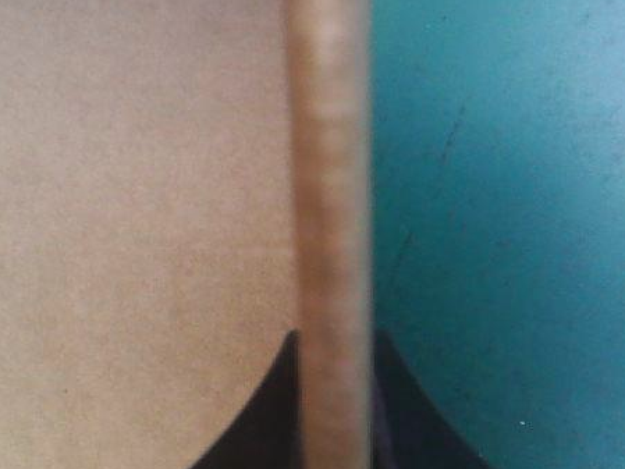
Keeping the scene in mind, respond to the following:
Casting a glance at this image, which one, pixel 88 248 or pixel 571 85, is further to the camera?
pixel 571 85

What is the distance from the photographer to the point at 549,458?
0.830ft

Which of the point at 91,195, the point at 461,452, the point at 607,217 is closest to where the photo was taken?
the point at 461,452

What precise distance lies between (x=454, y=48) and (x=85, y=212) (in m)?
0.169

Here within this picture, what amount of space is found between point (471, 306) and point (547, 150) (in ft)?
0.218

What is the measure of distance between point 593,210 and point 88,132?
178 millimetres

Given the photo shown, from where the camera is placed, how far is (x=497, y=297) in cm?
26.3

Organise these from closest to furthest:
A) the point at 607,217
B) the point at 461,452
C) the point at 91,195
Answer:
the point at 461,452
the point at 91,195
the point at 607,217

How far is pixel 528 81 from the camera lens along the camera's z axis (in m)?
0.260

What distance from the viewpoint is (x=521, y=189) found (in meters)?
0.260

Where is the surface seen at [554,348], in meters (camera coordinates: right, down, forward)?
(0.089, 0.042, 0.253)

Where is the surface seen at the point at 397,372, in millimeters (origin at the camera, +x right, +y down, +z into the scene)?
(12, 20, 101)

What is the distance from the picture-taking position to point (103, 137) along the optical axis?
0.162 metres

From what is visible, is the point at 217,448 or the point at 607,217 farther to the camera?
the point at 607,217

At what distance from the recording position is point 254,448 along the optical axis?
83mm

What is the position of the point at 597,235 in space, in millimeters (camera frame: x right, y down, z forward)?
(103, 0, 248)

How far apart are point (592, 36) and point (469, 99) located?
50mm

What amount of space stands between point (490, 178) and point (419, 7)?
3.09 inches

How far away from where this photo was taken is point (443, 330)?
0.892 feet

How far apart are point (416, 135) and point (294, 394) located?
19.9cm

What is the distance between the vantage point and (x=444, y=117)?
0.275m

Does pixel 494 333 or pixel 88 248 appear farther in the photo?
pixel 494 333

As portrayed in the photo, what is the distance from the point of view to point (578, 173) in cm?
25.1
